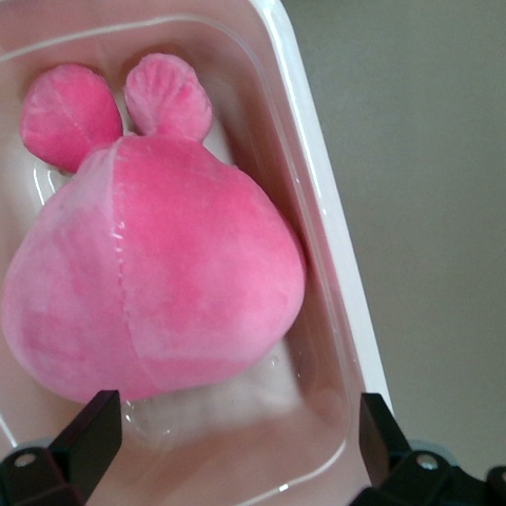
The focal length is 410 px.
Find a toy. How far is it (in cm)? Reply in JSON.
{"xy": [153, 285], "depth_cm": 19.1}
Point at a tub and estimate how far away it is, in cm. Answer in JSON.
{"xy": [323, 220], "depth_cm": 20.1}
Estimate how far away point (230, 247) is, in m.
0.21
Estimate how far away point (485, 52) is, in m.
0.34
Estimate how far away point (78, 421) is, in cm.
12.5
